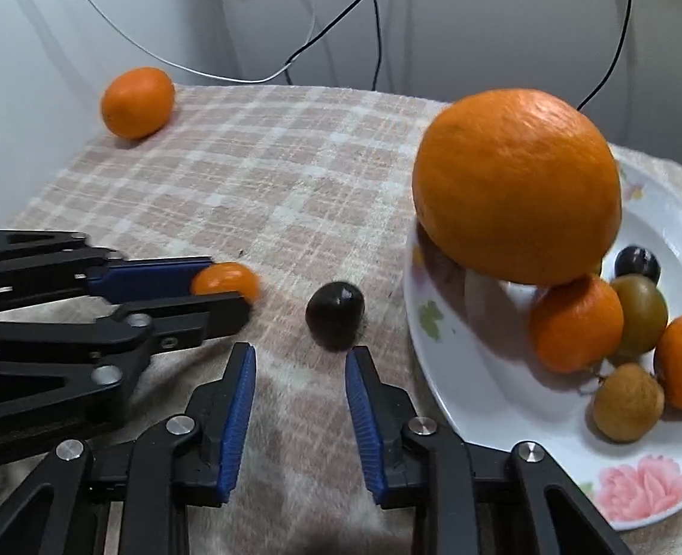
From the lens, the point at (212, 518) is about 10.6 centimeters away.
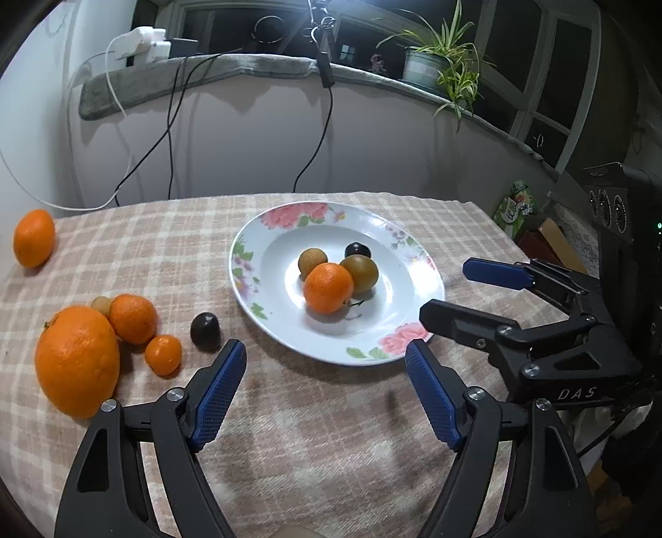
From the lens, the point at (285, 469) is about 11.3 centimeters away.
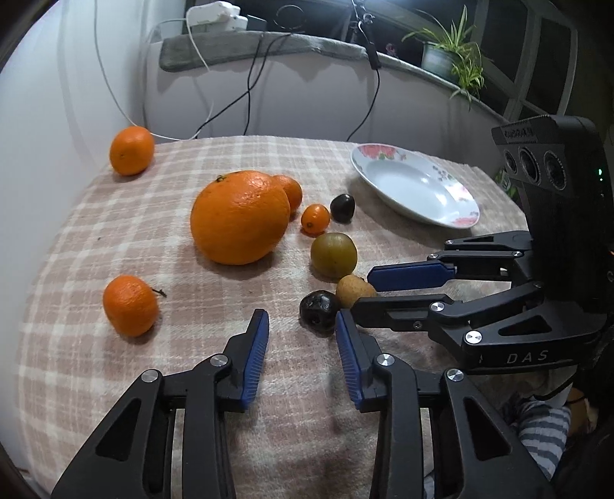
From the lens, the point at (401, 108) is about 48.7 centimeters away.
